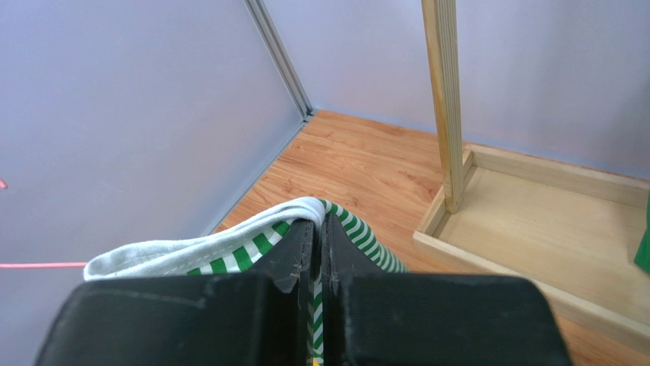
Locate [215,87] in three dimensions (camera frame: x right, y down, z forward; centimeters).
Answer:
(-25.6, -22.9, 79.5)

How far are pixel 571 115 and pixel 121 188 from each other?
87.8cm

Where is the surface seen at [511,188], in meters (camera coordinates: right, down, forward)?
(0.360, 0.012, 0.613)

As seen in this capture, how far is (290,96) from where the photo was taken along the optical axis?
98.9cm

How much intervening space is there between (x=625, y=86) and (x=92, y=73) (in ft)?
2.887

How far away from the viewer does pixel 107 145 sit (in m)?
0.655

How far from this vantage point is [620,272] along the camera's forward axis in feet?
1.559

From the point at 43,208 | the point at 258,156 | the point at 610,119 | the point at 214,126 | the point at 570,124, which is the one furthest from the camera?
the point at 258,156

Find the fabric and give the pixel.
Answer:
(252,242)

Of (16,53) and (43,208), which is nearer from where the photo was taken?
(16,53)

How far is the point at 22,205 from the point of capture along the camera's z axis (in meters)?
0.583

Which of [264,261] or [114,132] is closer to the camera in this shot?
[264,261]

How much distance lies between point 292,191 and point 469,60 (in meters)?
0.473

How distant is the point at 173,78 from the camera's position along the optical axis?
2.345 feet

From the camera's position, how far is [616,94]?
0.488 meters

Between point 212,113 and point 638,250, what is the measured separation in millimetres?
841

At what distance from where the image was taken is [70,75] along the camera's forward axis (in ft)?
1.898

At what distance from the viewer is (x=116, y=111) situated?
2.128 feet
